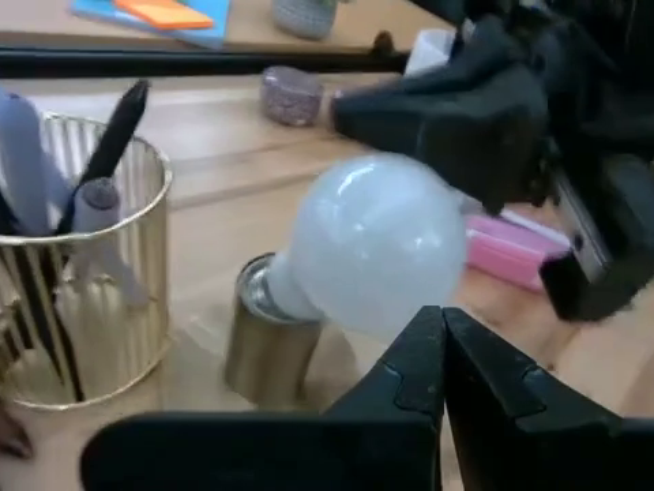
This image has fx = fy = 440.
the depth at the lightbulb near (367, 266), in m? The camera is 0.14 m from the lightbulb near (367, 266).
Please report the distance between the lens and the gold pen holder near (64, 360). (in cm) It's about 18 cm away.
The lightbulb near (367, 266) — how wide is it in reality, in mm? It's about 57 mm across.
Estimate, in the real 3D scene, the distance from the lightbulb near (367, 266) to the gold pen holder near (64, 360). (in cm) 13 cm
